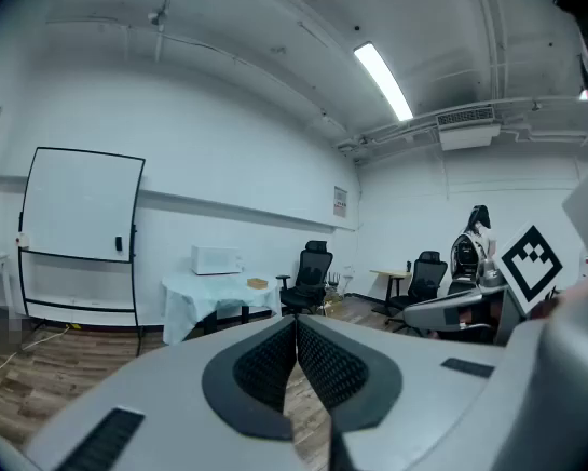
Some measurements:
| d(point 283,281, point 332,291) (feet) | 3.4 |
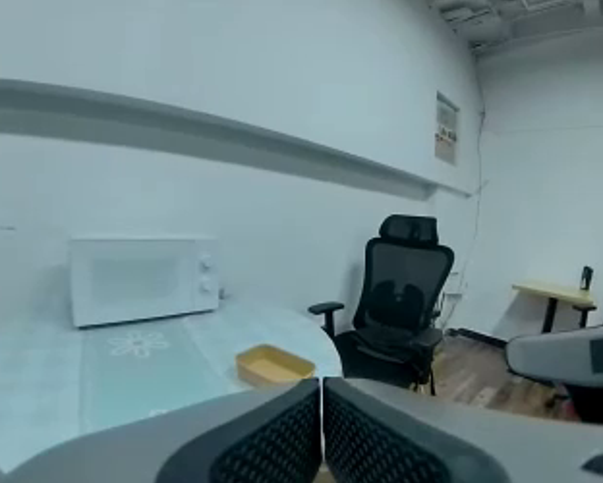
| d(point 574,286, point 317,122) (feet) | 8.1 |
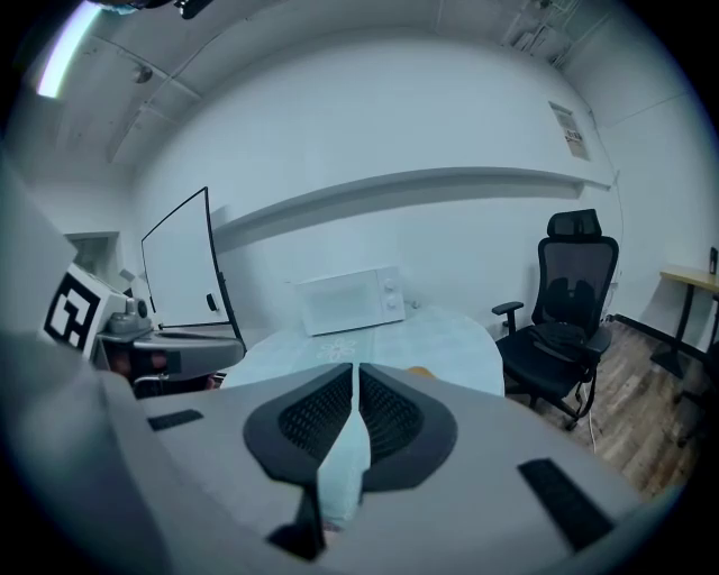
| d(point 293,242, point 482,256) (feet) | 4.1 |
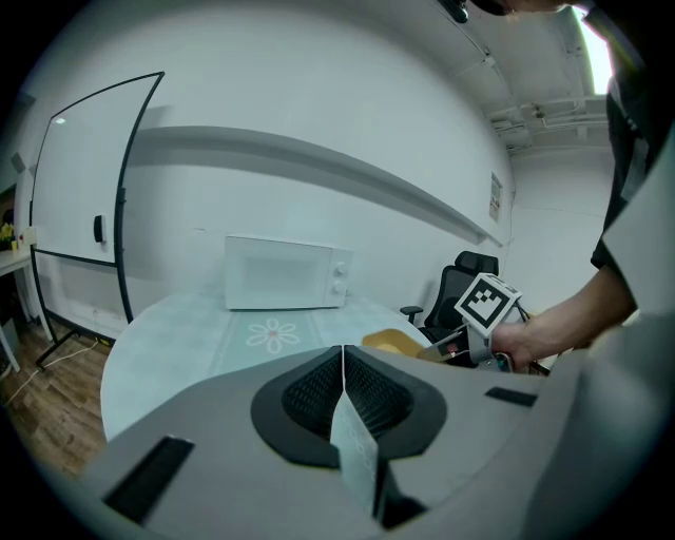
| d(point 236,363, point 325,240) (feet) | 2.5 |
